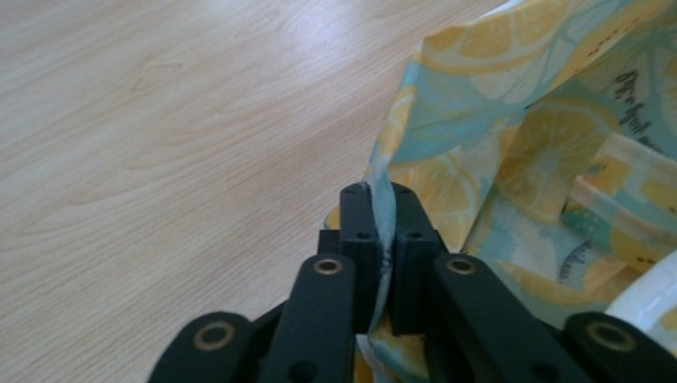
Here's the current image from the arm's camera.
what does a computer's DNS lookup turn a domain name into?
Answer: an IP address
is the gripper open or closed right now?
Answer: It's closed, with the fingers pinching some thin material.
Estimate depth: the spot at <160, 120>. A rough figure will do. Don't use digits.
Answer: Nineteen centimetres
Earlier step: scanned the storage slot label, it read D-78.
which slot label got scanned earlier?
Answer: D-78
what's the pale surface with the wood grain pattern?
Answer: a table top
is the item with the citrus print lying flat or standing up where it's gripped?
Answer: It's pulled up off the surface where it's gripped.
